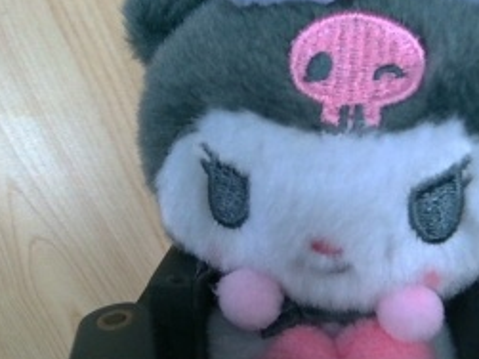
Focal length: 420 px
Would pulling the pink embroidered skull to the right bring it closer to the centre of the photo?
No
Is more or less of the pink embroidered skull found on the photo's right half than on its left half?
More
Does a leftward nudge carry the plush doll away from the centre or toward the centre of the image?
Toward the centre
